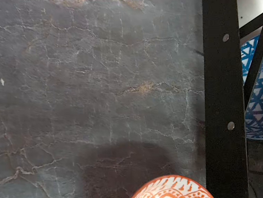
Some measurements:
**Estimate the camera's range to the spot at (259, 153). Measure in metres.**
Roughly 0.301 m.

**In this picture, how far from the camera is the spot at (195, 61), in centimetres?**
It's 32.6 cm away.

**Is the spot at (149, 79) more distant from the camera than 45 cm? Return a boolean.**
False

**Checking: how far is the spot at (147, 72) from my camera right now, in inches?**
About 11.1 in from the camera.

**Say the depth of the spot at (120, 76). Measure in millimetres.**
Looks like 263 mm.

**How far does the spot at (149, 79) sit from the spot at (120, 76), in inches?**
Looks like 1.4 in.

